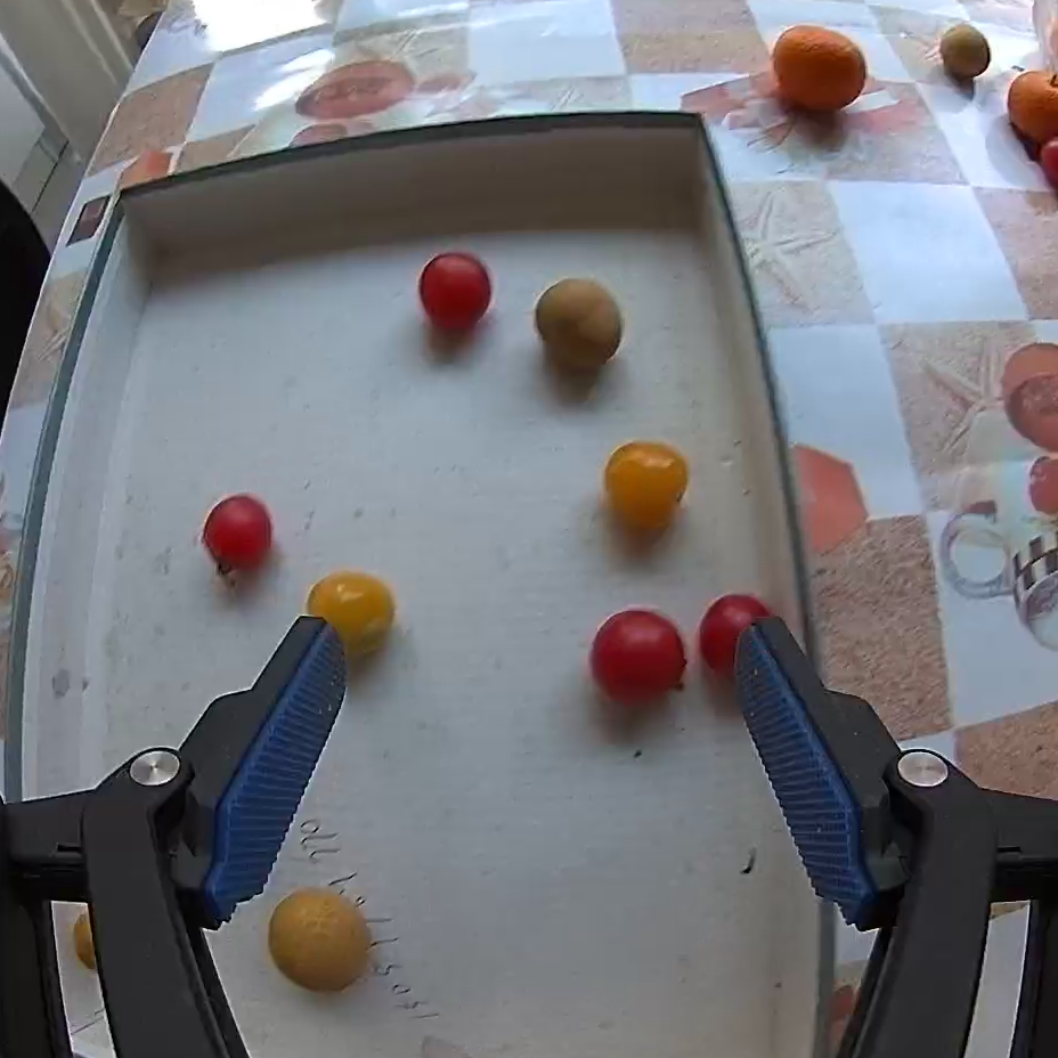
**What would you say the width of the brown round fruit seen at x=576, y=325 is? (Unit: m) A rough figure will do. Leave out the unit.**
0.02

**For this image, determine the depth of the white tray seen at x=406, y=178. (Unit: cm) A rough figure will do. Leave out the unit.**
22

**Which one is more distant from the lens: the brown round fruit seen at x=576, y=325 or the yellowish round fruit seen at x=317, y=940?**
brown round fruit

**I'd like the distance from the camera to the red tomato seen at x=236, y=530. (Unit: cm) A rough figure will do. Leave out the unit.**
18

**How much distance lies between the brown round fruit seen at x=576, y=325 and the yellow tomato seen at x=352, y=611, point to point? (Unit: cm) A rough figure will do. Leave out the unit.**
9

